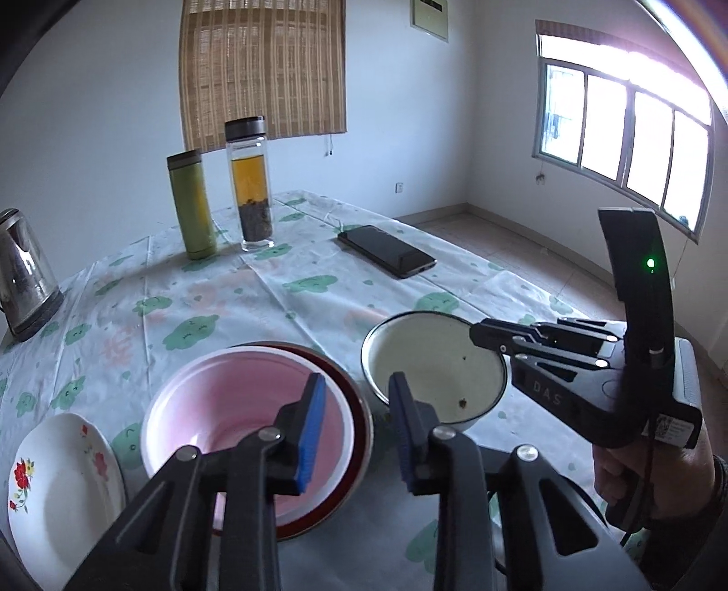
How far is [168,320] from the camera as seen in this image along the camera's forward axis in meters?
0.285

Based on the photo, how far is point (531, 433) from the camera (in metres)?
0.179

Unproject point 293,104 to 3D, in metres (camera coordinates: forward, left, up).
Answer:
(1.463, 0.422, 1.393)

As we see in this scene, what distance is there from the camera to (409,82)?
1.802 meters

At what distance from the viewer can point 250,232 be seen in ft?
1.376

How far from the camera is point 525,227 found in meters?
2.603

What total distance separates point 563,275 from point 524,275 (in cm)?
53.3

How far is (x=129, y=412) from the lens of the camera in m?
0.182

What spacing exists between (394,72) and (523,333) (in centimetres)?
252.5

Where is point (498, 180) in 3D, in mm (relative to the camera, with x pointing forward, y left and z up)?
(2622, -1631, 1485)

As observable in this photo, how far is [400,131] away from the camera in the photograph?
205.1cm

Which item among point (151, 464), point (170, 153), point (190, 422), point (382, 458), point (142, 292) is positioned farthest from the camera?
point (170, 153)

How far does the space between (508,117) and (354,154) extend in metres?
1.907

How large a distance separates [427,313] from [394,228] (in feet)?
1.021

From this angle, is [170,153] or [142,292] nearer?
[142,292]

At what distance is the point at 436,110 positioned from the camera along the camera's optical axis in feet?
6.921

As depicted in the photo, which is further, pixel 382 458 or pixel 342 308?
pixel 342 308
